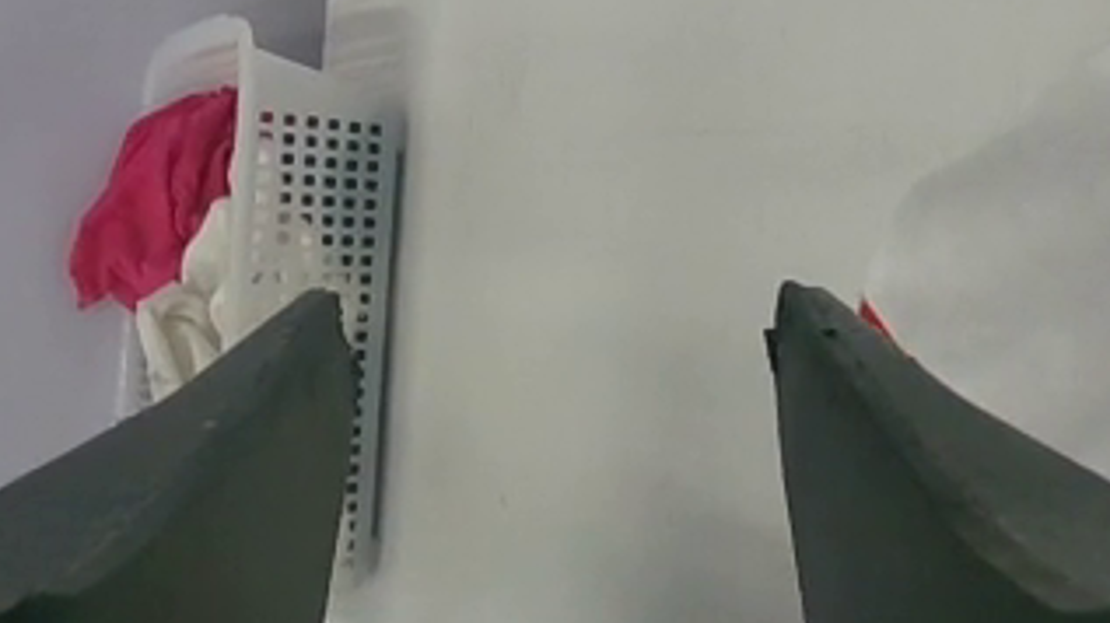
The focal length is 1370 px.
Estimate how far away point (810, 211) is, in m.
0.476
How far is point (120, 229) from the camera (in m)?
0.877
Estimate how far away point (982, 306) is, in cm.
25.5
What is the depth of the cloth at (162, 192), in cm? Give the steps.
Real span ≈ 14.7 cm
Endpoints: (111, 295), (213, 92)
Apparent span = sqrt((213 - 111)^2 + (295 - 92)^2) = 227 px
Distance = focal length * real span / apparent span = 1370 * 14.7 / 227 = 88.7 cm
